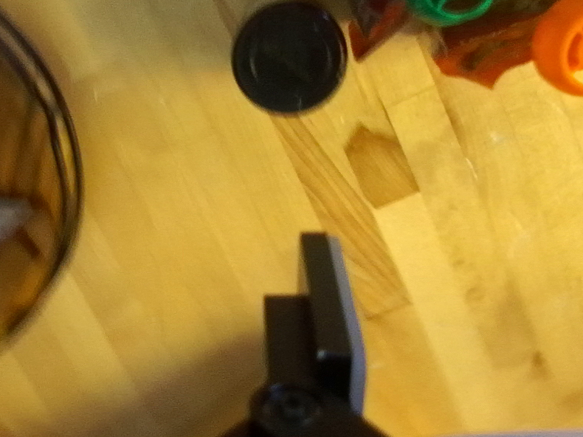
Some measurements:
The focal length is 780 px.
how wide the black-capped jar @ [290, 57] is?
about 4.5 centimetres
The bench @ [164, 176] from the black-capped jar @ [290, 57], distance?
about 14.9 centimetres
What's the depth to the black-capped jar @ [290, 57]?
about 29.3 centimetres
